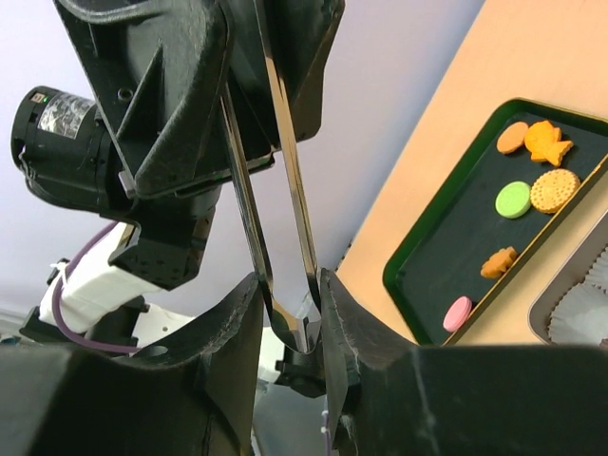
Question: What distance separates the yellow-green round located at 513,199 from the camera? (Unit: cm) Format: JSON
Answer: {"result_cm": 42.9}

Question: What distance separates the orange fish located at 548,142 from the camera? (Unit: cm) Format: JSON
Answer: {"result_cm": 40.9}

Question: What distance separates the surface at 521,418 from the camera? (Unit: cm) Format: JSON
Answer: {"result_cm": 3.0}

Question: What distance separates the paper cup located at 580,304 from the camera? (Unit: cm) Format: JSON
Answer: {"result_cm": 31.3}

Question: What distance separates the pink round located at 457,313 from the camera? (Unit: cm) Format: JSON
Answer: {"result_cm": 43.5}

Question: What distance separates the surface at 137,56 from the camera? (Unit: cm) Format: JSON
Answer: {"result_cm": 13.4}

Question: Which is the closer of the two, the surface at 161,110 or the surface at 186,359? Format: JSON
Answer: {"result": "surface at 186,359"}

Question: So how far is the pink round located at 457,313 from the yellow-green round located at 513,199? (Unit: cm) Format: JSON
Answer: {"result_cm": 14.5}

